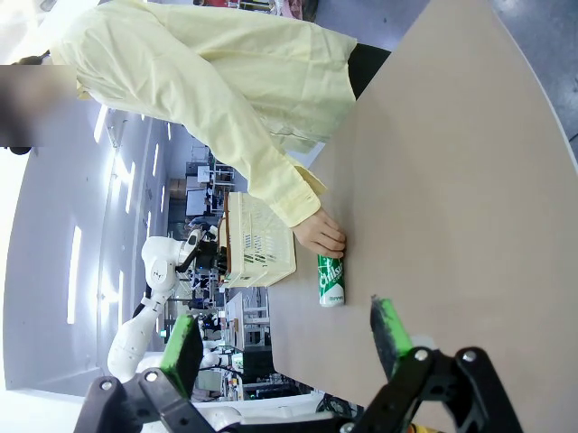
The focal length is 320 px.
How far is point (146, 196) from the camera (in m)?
5.034
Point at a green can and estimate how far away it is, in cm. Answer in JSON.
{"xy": [331, 295], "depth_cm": 65.4}
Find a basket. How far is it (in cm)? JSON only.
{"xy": [262, 252], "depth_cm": 95.1}
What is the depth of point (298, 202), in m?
0.612
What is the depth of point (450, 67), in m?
0.363
